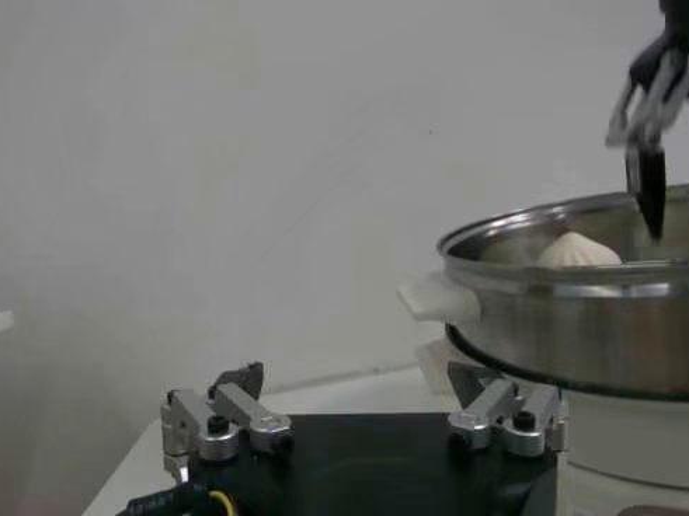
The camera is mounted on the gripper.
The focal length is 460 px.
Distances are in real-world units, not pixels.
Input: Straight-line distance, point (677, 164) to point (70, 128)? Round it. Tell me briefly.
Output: Close to 0.83 metres.
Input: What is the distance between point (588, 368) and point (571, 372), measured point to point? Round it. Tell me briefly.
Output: It's about 0.01 metres.
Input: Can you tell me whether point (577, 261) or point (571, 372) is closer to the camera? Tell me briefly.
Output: Point (571, 372) is in front.
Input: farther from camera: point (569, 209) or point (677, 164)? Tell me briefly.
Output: I think point (677, 164).
